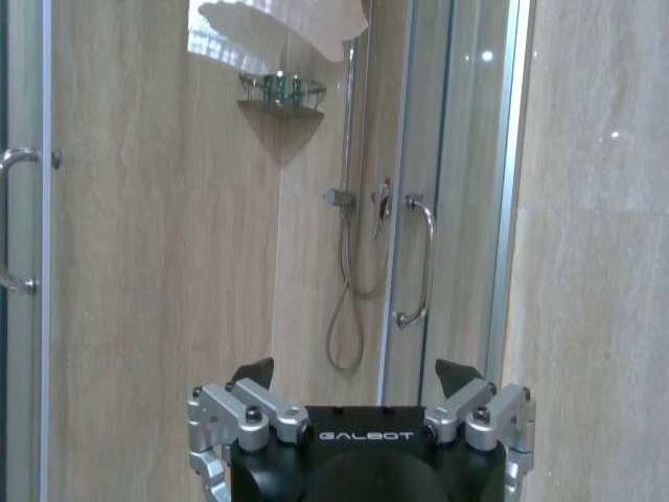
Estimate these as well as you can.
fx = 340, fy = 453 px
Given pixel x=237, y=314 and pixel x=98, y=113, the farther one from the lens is pixel x=237, y=314.
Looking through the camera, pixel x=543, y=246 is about 29.3 in away.
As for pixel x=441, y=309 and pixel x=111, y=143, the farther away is pixel x=111, y=143.
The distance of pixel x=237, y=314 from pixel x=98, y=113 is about 24.7 in.
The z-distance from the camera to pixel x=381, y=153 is 40.8 in.
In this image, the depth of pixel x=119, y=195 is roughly 37.0 in.
